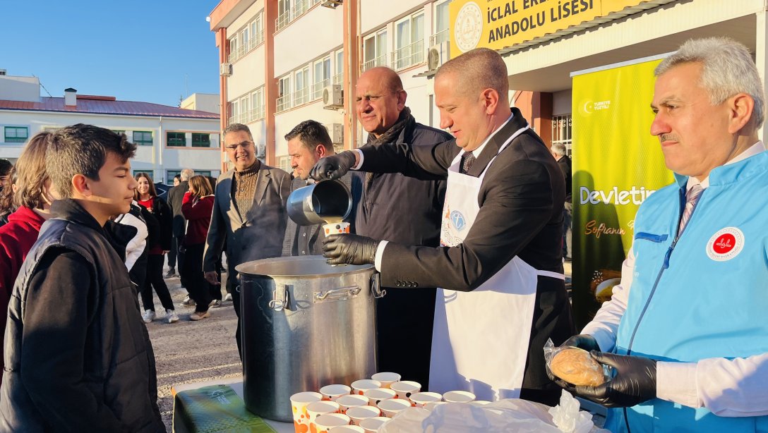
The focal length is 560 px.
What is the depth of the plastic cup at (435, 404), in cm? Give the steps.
Endpoints: (423, 407), (446, 403)
True span ≈ 6.4 cm
Span in pixels = √((446 − 423)² + (407 − 403)²) = 23 px
Depth = focal length × true span ÷ span in pixels = 560 × 6.4 ÷ 23 = 155.8 cm
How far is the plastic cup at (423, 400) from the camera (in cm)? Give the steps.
Endpoints: (410, 401), (441, 395)
True span ≈ 9.1 cm
Span in pixels = √((441 − 410)² + (401 − 395)²) = 32 px
Depth = focal length × true span ÷ span in pixels = 560 × 9.1 ÷ 32 = 159.2 cm
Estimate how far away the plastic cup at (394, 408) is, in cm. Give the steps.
Endpoints: (383, 415), (408, 401)
True span ≈ 7.8 cm
Span in pixels = √((408 − 383)² + (415 − 401)²) = 29 px
Depth = focal length × true span ÷ span in pixels = 560 × 7.8 ÷ 29 = 150.6 cm
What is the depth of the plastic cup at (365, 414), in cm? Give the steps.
Endpoints: (349, 417), (377, 407)
True span ≈ 8.0 cm
Span in pixels = √((377 − 349)² + (417 − 407)²) = 30 px
Depth = focal length × true span ÷ span in pixels = 560 × 8.0 ÷ 30 = 149.3 cm
